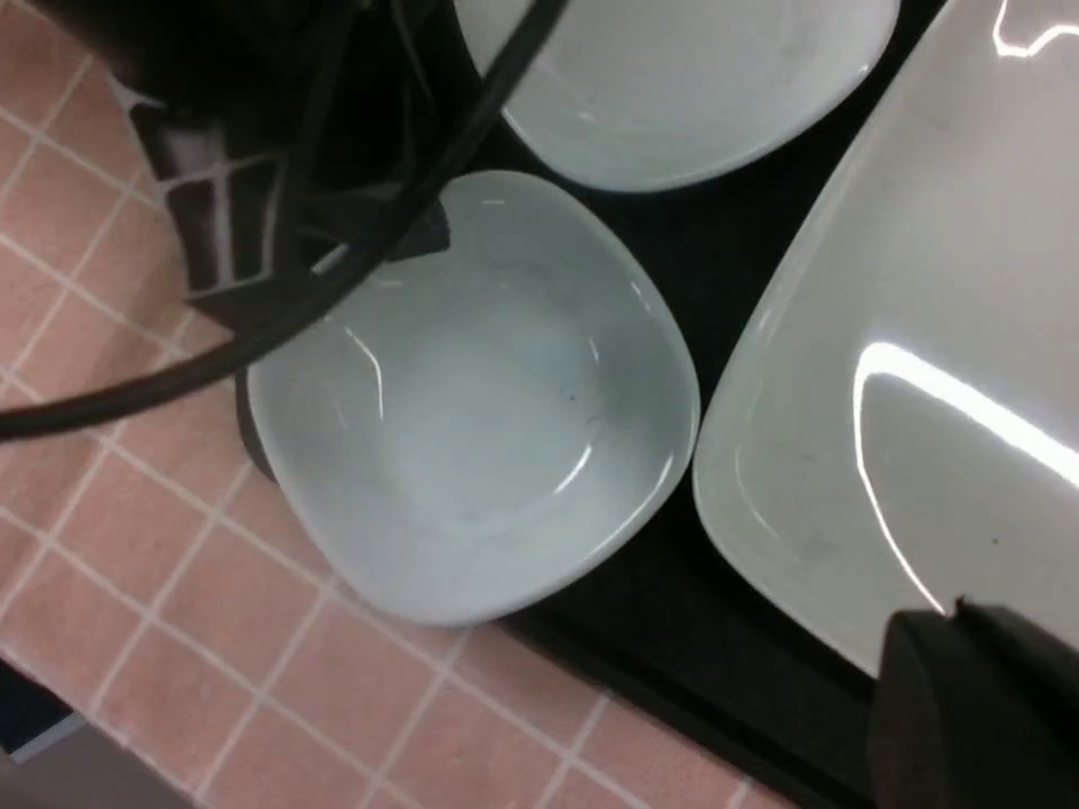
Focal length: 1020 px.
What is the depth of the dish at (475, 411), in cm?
31.3
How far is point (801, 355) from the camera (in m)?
0.318
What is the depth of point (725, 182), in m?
0.330
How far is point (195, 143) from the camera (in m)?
0.211
